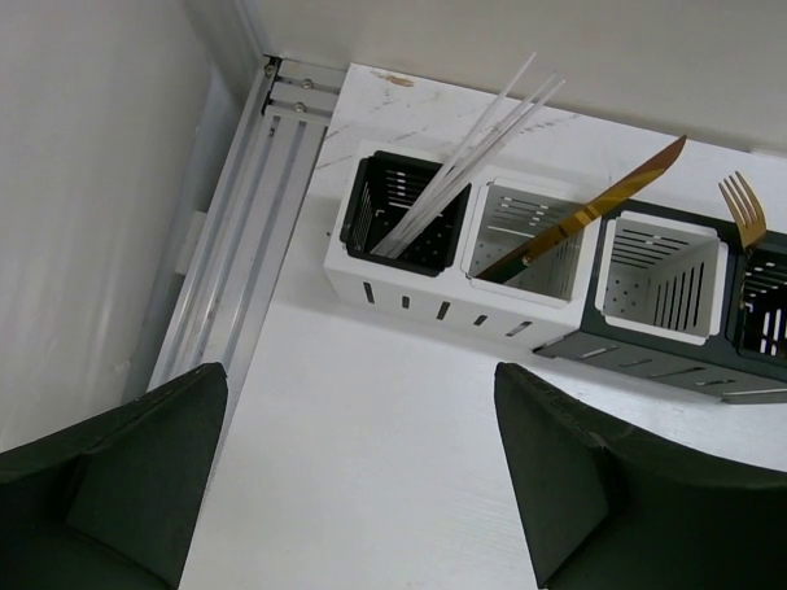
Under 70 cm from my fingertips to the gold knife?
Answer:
Yes
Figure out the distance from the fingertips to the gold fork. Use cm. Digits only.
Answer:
33.4
